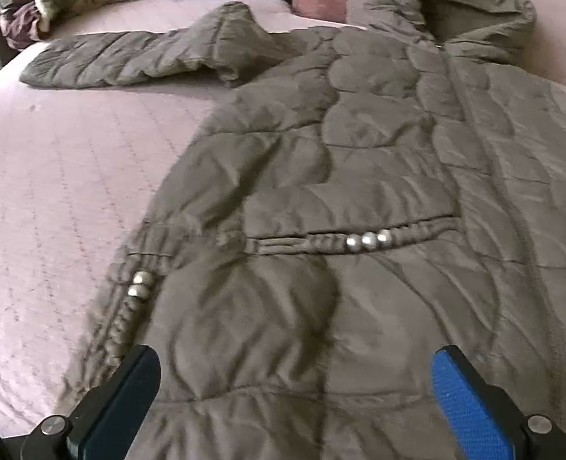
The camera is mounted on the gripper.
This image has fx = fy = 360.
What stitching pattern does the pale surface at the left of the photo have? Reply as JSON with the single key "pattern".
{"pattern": "quilted"}
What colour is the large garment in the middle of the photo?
The garment is a greyish olive colour.
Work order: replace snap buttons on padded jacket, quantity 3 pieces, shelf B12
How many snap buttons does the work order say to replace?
The work order says to replace 3 pieces.
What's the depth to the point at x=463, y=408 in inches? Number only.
3.1
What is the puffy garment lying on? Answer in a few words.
A pale pinkish quilted surface
